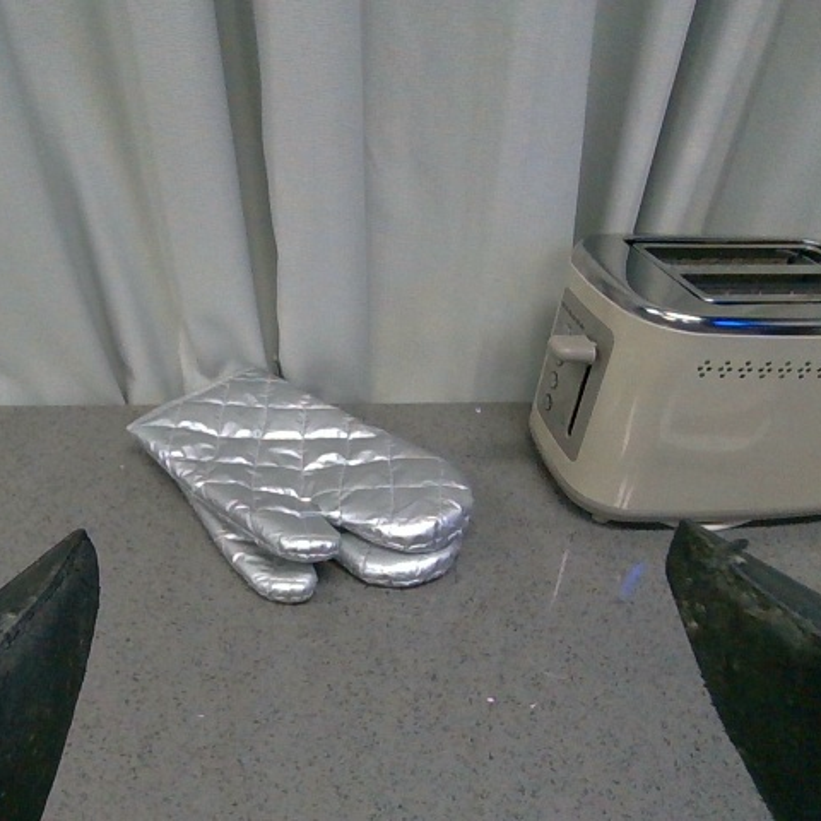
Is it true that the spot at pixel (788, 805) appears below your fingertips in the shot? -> yes
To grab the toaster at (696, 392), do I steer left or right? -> right
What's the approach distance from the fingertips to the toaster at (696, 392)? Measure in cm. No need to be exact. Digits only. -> 32
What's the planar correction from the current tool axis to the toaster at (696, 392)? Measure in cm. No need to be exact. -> 25 right and 14 down
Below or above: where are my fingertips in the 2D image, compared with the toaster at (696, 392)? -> below
